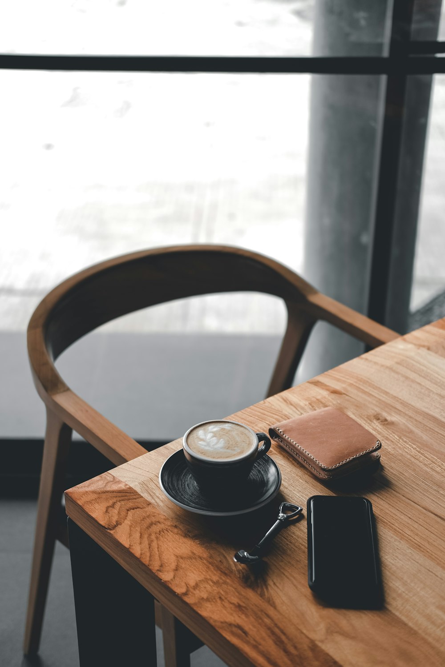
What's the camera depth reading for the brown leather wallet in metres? 1.23
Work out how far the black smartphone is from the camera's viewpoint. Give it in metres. 1.11
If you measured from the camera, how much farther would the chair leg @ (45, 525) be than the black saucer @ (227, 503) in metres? 0.50
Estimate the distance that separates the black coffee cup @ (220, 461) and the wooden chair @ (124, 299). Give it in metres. 0.70
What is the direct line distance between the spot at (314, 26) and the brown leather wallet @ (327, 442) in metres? 1.04
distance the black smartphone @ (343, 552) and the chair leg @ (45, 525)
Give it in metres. 0.70
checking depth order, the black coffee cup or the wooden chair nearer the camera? black coffee cup
